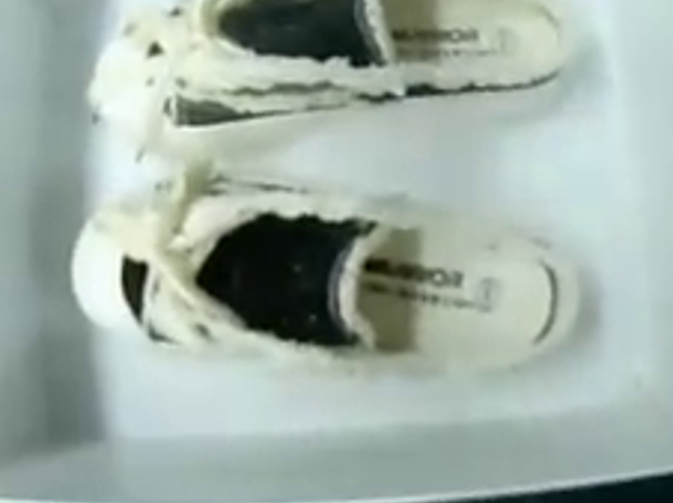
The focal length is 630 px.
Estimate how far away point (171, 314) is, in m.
0.27
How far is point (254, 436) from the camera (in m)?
0.34
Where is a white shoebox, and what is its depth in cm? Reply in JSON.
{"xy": [632, 168], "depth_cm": 34.0}
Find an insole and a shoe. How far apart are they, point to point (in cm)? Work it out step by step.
Insole: at (448, 299), depth: about 31.5 cm
Shoe: at (242, 269), depth: about 28.4 cm
Difference in the image plane: about 9.7 cm
Depth difference = 31.5 - 28.4 = 3.1 cm
Total distance = sqrt(difference in the image plane^2 + depth difference^2) = sqrt(9.7^2 + 3.1^2) = 10.2 cm
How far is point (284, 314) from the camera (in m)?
0.28
